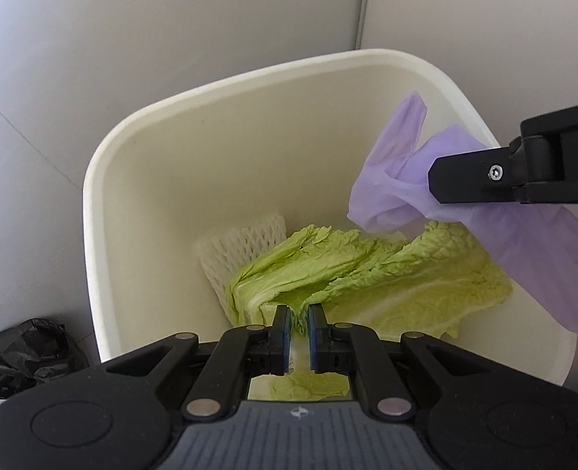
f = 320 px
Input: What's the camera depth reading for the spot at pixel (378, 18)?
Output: 220 mm
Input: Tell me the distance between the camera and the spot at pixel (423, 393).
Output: 69 mm
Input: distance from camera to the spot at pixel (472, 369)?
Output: 67 mm
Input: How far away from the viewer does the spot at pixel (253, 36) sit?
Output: 228 mm
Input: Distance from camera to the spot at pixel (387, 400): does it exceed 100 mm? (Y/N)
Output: N
